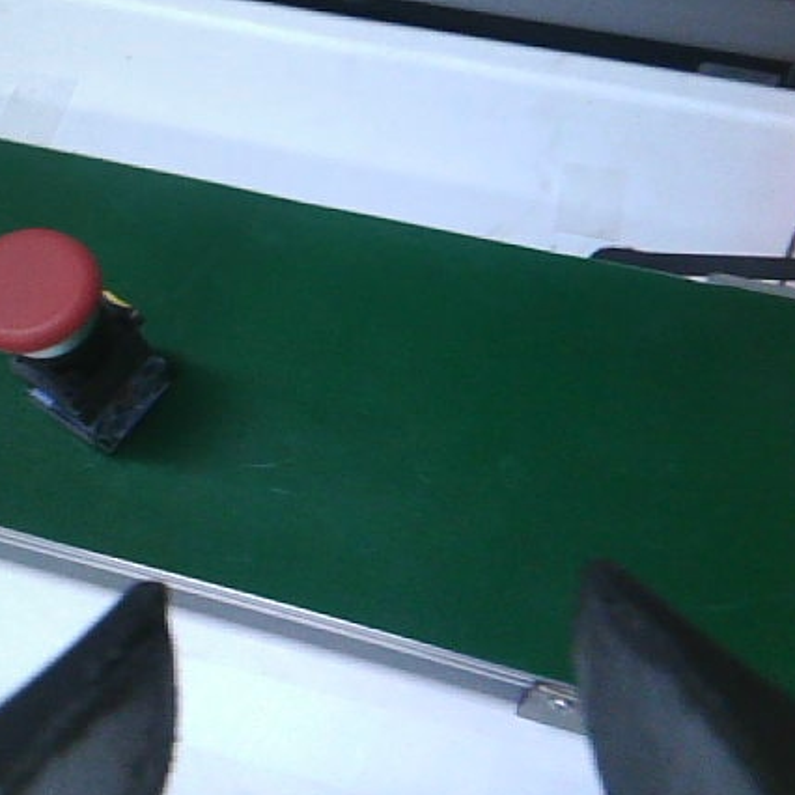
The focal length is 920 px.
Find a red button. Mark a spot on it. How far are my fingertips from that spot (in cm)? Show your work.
Where the fingertips would meet: pixel (388, 645), depth: about 11.7 cm
Red button: pixel (28, 292), depth: about 24.1 cm
Forward = object depth - fingertip depth = 24.1 - 11.7 = 12.4 cm
Right of the fingertips: about -9.1 cm
Down from the fingertips: about -5.8 cm
Straight-line distance = sqrt(forward^2 + right^2 + down^2) = sqrt(12.4^2 + (-9.1)^2 + (-5.8)^2) = 16.4 cm
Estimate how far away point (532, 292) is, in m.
0.33
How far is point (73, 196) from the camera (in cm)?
34.7
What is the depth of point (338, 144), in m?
0.45
